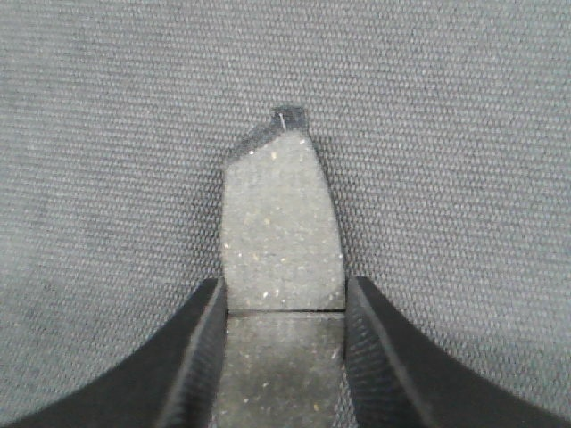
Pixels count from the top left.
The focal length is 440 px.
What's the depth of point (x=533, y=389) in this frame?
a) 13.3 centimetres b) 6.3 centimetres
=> a
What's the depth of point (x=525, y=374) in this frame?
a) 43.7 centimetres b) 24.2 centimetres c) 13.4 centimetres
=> c
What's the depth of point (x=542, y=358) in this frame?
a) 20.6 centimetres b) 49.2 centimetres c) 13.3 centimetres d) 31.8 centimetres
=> c
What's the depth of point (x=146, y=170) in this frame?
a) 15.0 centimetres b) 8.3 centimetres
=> a
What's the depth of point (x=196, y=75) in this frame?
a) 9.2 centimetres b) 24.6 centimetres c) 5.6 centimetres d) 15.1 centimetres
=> d
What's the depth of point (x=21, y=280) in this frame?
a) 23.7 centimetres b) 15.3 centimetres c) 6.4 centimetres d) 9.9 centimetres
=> b
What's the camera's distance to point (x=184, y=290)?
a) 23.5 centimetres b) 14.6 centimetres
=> b
